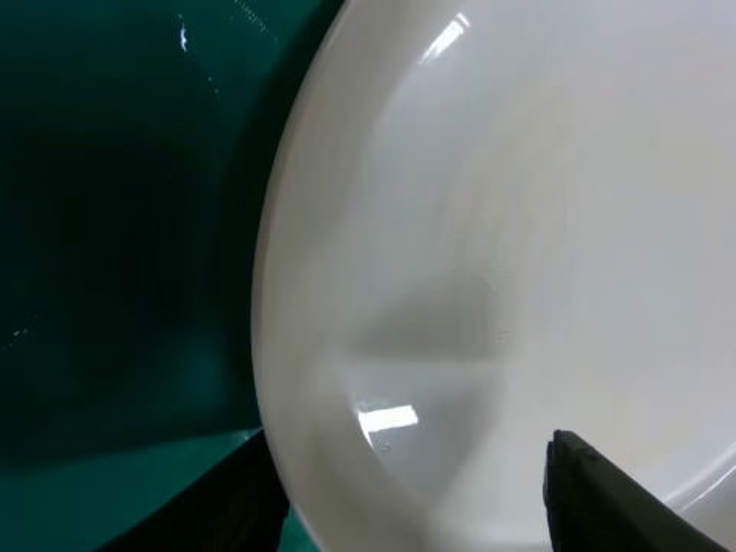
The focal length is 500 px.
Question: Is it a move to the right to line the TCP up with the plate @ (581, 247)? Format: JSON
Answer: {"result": true}

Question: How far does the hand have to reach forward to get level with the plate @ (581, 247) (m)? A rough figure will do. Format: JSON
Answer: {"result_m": 0.04}

